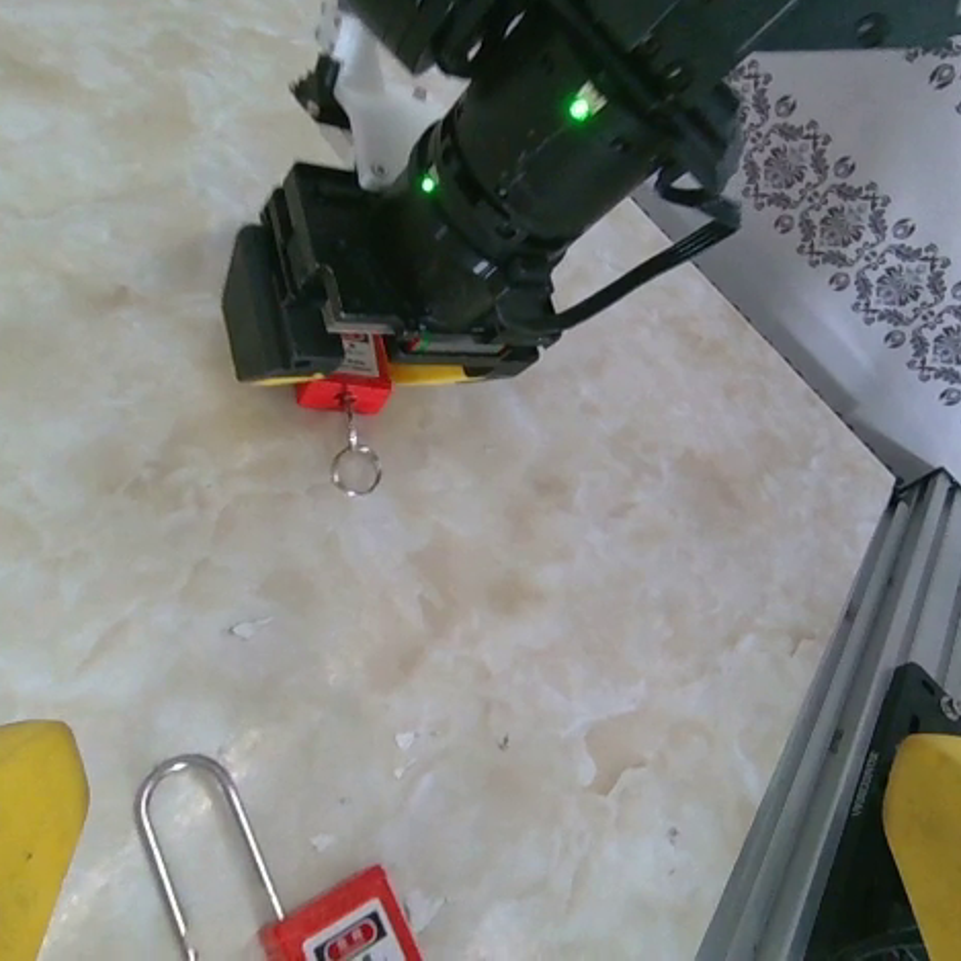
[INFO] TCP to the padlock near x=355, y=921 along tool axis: 9.1 centimeters
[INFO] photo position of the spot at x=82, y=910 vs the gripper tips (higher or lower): lower
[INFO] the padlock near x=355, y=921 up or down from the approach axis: down
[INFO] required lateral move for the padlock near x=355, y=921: left
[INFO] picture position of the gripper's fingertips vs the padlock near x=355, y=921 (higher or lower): higher
